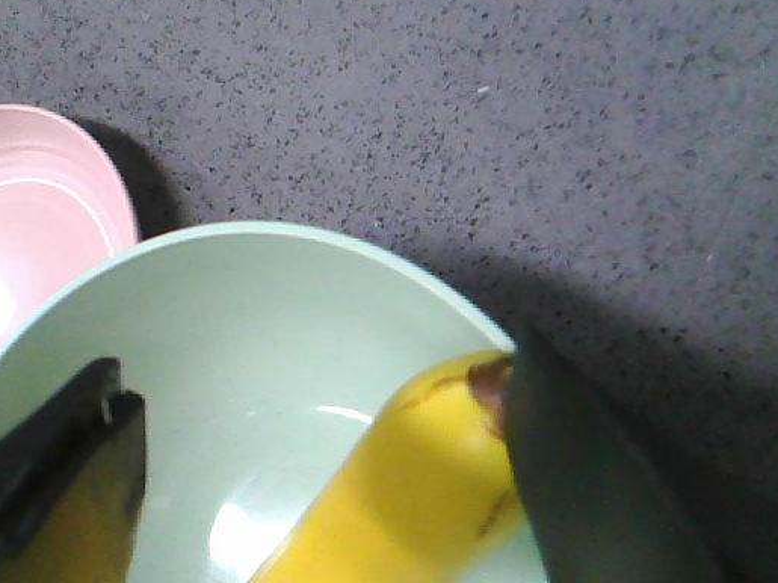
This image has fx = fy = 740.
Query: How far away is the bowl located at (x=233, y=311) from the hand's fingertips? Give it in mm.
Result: about 117 millimeters
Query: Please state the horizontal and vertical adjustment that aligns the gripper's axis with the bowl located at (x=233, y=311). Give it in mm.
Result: left by 26 millimeters and down by 42 millimeters
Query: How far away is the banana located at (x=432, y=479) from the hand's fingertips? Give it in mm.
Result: about 43 millimeters
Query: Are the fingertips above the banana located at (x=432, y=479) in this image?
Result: yes
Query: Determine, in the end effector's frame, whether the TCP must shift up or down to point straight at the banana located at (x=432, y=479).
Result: down
